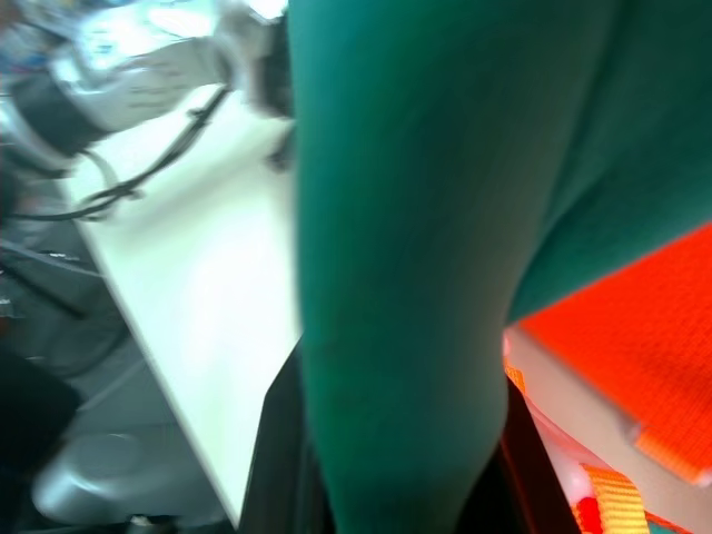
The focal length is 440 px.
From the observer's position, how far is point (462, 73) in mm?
52

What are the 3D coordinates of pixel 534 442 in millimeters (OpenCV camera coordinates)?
(27, 25, 62)

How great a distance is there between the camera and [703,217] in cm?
6.7

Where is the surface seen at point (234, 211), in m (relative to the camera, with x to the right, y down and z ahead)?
(-0.086, -0.041, 0.324)

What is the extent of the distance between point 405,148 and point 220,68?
25.1 centimetres

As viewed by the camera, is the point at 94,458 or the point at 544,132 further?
the point at 94,458

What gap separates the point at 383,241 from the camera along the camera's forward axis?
0.05m

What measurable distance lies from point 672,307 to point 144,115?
30.1 cm

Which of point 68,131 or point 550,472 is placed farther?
point 68,131

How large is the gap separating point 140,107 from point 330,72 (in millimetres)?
272

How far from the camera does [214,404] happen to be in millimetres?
243

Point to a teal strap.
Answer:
(412, 221)

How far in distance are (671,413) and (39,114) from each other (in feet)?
1.20

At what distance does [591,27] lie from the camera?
5.4 cm

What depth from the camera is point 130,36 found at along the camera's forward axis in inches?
9.99

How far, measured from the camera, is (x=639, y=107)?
62 millimetres

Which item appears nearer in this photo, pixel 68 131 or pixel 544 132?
pixel 544 132

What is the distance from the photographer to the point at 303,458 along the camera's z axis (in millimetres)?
60
